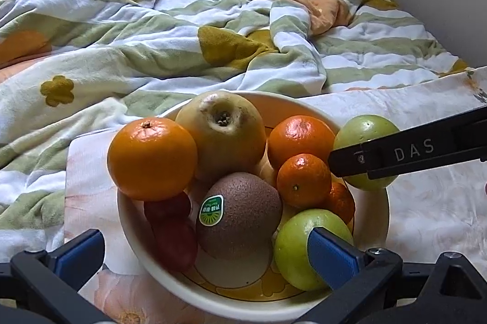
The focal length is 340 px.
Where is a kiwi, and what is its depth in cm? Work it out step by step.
Pixel: (239, 214)
Opposite edges: (218, 258), (258, 177)
Size in pixels = √((258 - 218)² + (258 - 177)²) = 90 px
True size ≈ 5.8 cm
Depth = focal length × true size / size in pixels = 340 × 5.8 / 90 = 21.9 cm
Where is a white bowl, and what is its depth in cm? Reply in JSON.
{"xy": [247, 290], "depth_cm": 21.0}
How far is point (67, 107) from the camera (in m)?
0.58
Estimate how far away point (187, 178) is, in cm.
21.1
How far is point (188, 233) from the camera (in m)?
0.21
